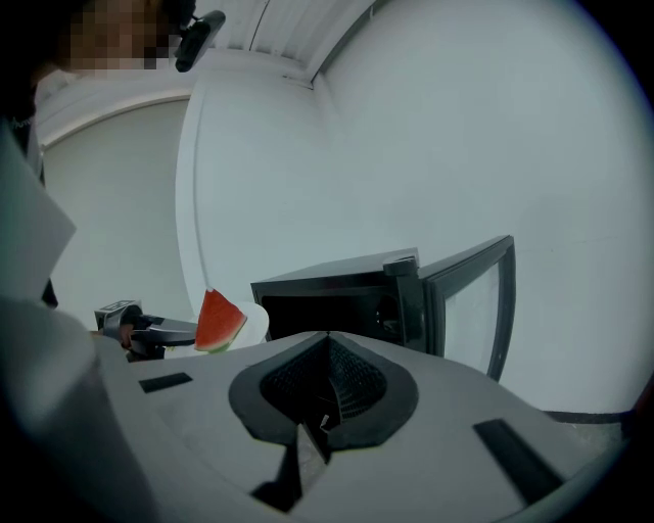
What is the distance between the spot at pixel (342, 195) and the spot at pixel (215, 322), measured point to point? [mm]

1037mm

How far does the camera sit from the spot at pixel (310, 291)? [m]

0.278m

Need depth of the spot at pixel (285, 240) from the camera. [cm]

82.4cm

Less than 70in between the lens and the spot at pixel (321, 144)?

yes

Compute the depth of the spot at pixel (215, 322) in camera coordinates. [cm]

16.6cm

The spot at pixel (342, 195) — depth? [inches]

40.4in

